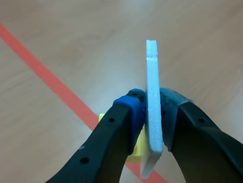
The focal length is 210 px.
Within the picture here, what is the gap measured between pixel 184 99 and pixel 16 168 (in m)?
0.225

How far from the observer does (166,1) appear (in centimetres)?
43.3

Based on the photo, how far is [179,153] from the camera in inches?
4.09

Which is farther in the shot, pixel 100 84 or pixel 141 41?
pixel 141 41

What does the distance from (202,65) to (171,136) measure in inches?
9.66

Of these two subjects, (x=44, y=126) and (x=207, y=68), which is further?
(x=207, y=68)

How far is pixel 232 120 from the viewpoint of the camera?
0.266m

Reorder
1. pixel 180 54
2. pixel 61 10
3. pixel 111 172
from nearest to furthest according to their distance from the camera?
1. pixel 111 172
2. pixel 180 54
3. pixel 61 10

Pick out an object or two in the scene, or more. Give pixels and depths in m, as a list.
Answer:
- card [151,63]: 0.120 m

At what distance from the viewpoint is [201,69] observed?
1.049ft

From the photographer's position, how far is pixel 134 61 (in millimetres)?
336

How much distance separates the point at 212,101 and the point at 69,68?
0.725 ft

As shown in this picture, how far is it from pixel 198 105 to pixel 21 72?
274mm

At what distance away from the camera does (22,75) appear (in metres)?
0.330

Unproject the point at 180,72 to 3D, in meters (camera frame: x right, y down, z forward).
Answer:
(0.091, -0.030, 0.318)

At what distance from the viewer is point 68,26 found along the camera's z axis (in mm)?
398

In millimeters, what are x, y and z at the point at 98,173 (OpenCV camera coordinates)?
(-7, 26, 66)

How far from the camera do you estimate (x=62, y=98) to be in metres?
0.301
